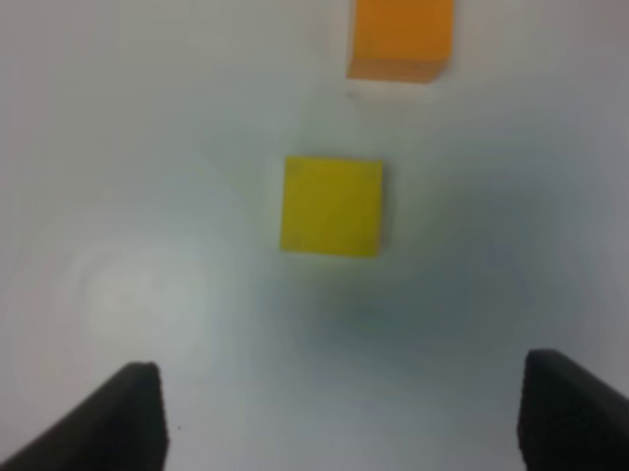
The yellow cube at (330, 206) lies at roughly 24.5 cm from the camera.
I need to move sideways to line up with the yellow cube at (330, 206), and the move is 0.7 cm right.
Horizontally, the orange cube at (401, 37) is offset from the gripper to the right.
The depth of the orange cube at (401, 37) is 25.0 cm.
